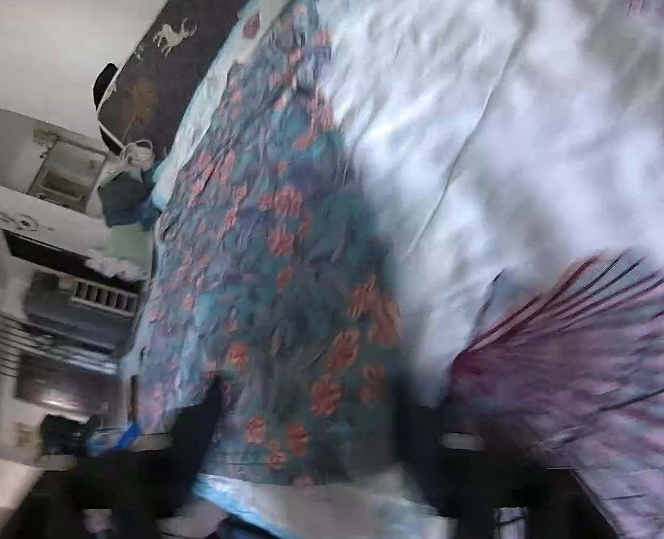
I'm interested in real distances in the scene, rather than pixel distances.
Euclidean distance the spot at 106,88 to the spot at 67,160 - 2.784 m
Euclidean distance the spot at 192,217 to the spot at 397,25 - 0.311 m
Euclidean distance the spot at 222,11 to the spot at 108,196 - 0.930 m
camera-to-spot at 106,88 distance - 1.191 m
